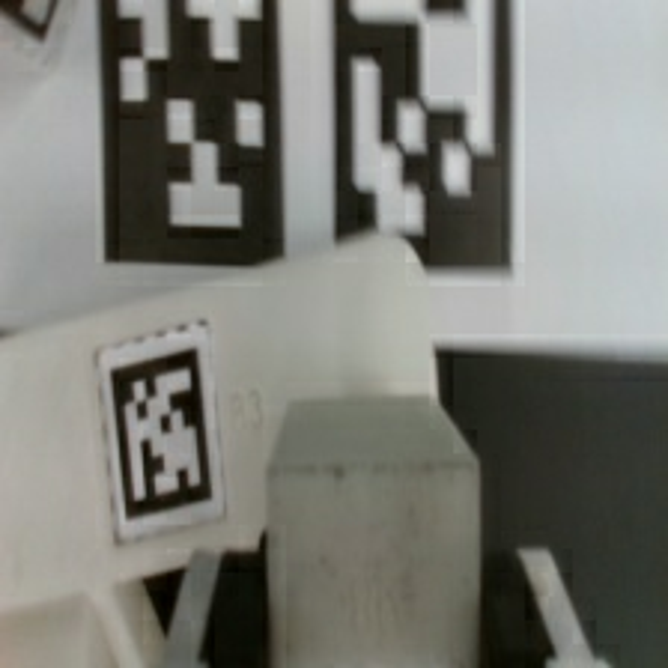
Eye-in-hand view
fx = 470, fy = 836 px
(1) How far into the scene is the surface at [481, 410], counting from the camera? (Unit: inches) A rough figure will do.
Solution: 5
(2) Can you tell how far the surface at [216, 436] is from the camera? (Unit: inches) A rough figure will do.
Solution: 4
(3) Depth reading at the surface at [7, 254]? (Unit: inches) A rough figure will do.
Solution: 5
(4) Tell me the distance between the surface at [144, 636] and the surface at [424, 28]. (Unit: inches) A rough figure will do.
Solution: 4
